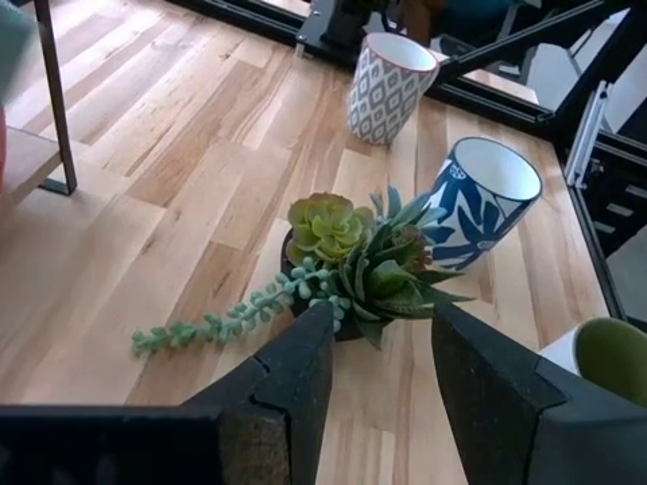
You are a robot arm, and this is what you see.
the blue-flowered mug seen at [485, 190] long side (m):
0.11
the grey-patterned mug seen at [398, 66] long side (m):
0.12
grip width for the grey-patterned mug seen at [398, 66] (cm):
8
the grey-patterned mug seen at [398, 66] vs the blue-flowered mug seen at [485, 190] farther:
grey-patterned mug
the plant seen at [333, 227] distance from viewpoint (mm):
307
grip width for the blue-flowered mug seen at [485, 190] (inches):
3
